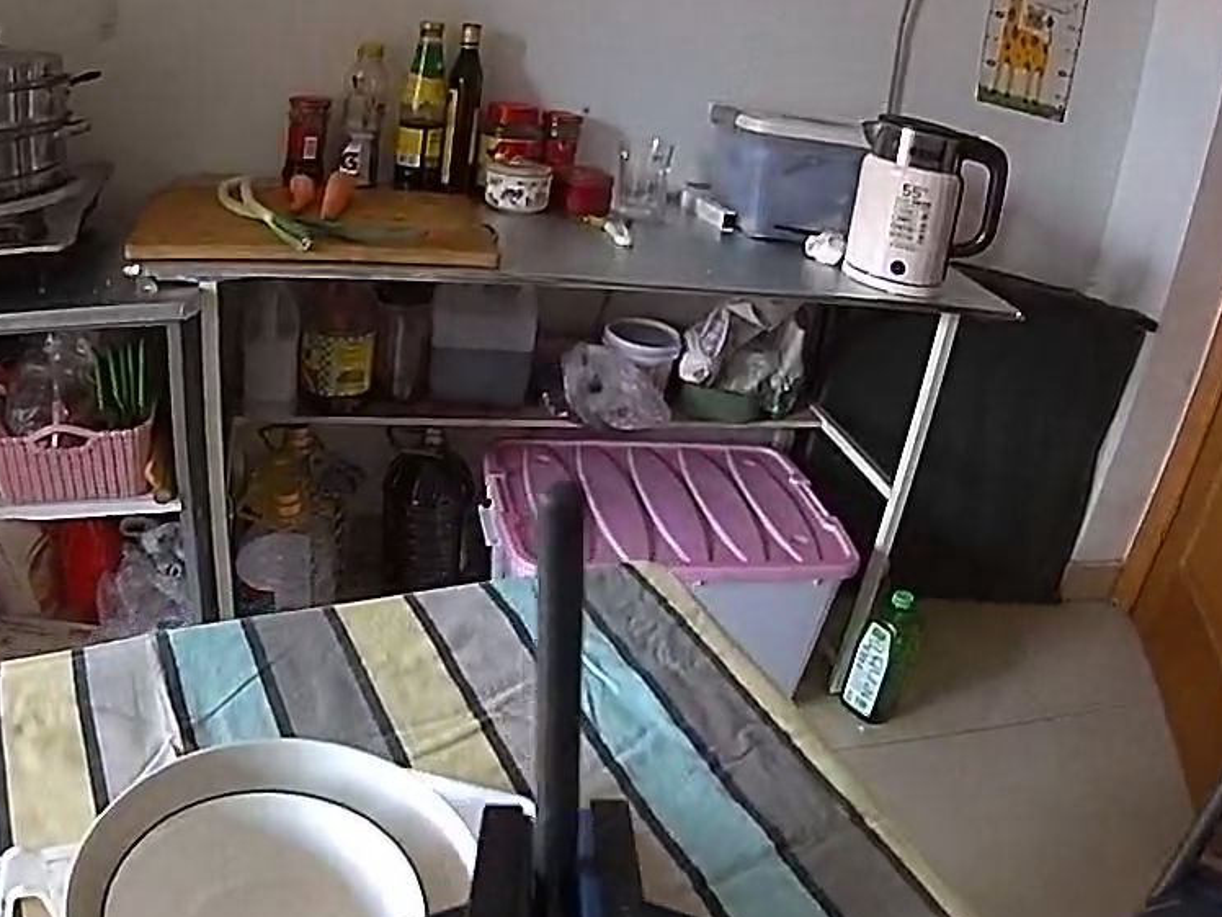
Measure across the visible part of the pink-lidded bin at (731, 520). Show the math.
Actual size: about 58.0 cm
Opposite edges: (489, 452), (834, 592)
Size in pixels = sqrt((834 - 489)^2 + (592 - 452)^2) = 372 px
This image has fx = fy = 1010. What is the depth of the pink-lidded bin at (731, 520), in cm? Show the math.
Depth = focal length * actual size / size in pixels = 1010 * 58.0 / 372 = 157.5 cm
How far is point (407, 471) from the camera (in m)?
1.66
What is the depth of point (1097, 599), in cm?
208.0
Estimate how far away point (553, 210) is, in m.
1.44
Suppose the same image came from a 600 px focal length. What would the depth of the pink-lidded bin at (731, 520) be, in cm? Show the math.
Depth = focal length * actual size / size in pixels = 600 * 58.0 / 372 = 93.5 cm
